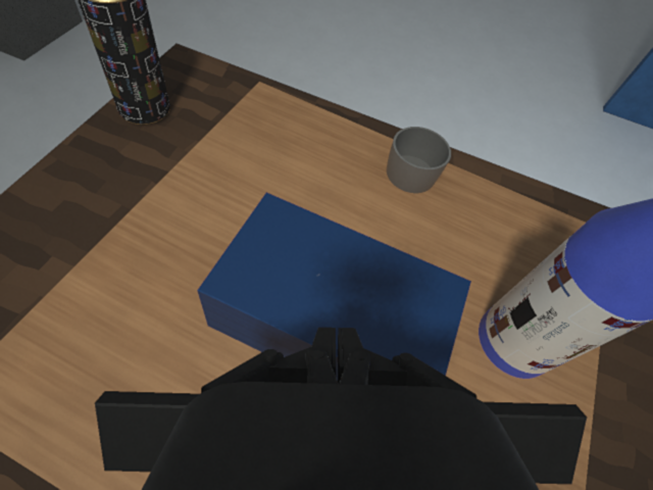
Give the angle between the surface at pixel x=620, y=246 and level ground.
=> 65°
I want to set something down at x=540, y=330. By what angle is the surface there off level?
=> 90°
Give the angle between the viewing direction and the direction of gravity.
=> 33°
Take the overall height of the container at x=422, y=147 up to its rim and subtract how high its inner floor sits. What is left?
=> 3.8 centimetres
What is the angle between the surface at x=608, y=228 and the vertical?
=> 25°
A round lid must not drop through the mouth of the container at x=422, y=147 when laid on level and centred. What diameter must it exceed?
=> 5.5 centimetres
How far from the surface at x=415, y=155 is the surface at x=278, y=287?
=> 25.5 centimetres
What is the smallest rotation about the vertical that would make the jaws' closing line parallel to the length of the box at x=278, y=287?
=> 22°
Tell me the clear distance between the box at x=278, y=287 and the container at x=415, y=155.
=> 11.7 centimetres
